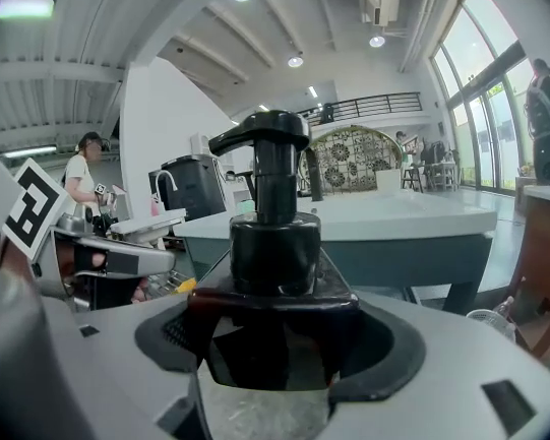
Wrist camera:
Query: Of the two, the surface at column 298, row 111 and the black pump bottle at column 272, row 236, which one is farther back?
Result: That would be the surface at column 298, row 111.
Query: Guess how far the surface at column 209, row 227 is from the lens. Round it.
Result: Somewhere near 1 foot.
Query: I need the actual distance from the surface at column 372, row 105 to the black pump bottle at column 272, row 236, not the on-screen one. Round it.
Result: Roughly 22 feet in a straight line.
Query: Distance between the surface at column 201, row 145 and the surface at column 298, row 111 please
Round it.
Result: Best guess: 15 feet.
